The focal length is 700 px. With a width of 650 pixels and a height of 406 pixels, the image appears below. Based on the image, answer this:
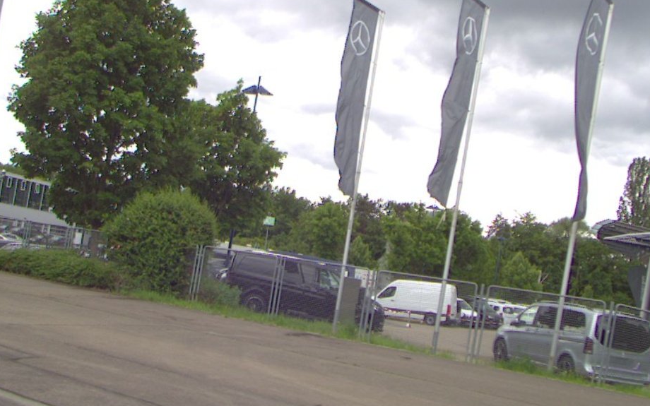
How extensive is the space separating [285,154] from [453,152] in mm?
14911

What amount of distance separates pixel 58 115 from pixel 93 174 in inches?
92.3

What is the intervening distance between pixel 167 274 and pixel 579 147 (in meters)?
10.8

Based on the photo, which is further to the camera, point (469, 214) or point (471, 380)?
point (469, 214)

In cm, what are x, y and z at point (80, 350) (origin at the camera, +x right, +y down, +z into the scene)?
(-291, 168, 796)

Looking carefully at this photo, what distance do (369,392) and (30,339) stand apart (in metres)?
4.16

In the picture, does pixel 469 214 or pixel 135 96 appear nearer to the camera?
pixel 135 96

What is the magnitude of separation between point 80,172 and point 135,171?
15.3 ft

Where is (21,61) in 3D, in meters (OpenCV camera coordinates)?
(-9.73, -4.37, 21.93)

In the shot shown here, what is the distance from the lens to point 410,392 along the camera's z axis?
880 centimetres

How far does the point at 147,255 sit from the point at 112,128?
4.88m

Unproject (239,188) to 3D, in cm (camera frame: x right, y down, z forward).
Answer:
(-353, -58, 2815)

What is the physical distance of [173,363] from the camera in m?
7.98

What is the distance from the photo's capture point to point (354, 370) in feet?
33.7

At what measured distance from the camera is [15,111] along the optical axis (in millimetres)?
22132

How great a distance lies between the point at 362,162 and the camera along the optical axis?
689 inches

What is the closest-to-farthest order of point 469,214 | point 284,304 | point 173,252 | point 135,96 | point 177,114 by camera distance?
point 284,304
point 173,252
point 135,96
point 177,114
point 469,214

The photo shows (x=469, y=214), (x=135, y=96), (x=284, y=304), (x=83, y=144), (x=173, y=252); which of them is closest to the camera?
(x=284, y=304)

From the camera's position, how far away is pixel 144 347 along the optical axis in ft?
29.5

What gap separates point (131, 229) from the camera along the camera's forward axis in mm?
19247

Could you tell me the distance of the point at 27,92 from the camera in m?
21.0

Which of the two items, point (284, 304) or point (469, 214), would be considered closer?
point (284, 304)

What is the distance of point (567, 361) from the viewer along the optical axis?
46.8ft
